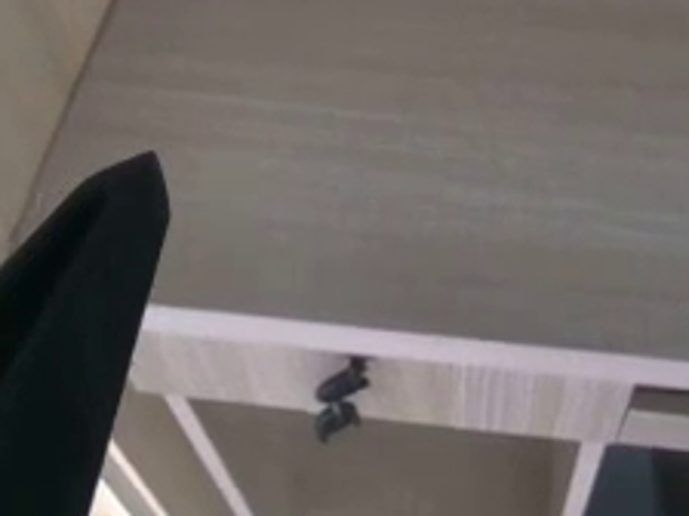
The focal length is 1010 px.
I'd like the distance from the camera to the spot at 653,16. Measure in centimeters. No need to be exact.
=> 56 cm
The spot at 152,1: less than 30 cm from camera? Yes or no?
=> No
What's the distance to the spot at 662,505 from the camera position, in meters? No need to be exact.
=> 1.10 m
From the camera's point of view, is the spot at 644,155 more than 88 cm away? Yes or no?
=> No
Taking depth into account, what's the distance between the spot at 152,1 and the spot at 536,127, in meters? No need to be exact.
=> 0.23 m
